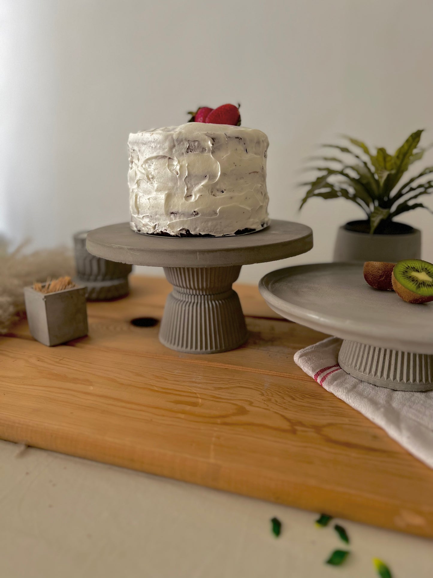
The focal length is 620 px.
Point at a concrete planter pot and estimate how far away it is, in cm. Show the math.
Pixel: (376, 244)
Edge pixels: (335, 245), (420, 243)
Size in the image = √((420 − 335)² + (245 − 243)²) = 85 px
True size ≈ 11.3 cm
Distance from the camera = focal length × true size / size in the image = 620 × 11.3 / 85 = 82.4 cm
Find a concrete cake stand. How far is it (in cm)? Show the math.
Pixel: (201, 277)
Edge pixels: (88, 250), (308, 250)
Size in the image = 308 − 88 = 220 px
True size ≈ 25.2 cm
Distance from the camera = focal length × true size / size in the image = 620 × 25.2 / 220 = 71.0 cm
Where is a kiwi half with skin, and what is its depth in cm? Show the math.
Pixel: (378, 274)
Edge pixels: (366, 262), (392, 289)
Size in the image = √((392 − 366)² + (289 − 262)²) = 37 px
True size ≈ 4.0 cm
Distance from the camera = focal length × true size / size in the image = 620 × 4.0 / 37 = 67.0 cm
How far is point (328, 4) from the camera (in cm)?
102.8
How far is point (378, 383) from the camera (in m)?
0.630
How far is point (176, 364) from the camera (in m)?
0.705
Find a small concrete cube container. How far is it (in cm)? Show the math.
Pixel: (56, 314)
Edge pixels: (26, 312), (86, 316)
Size in the image = √((86 − 26)² + (316 − 312)²) = 60 px
True size ≈ 7.3 cm
Distance from the camera = focal length × true size / size in the image = 620 × 7.3 / 60 = 75.4 cm
